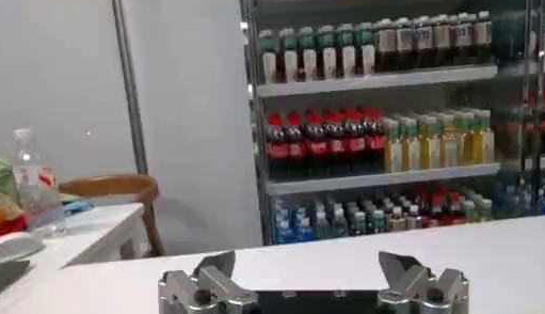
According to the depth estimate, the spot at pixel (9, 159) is 1.88m from the camera.
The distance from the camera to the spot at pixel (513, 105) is 1.21m.
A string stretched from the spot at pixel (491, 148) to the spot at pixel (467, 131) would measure 0.11m.
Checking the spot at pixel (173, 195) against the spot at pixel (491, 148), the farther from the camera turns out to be the spot at pixel (173, 195).
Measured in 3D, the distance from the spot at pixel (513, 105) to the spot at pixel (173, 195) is 1.59m.
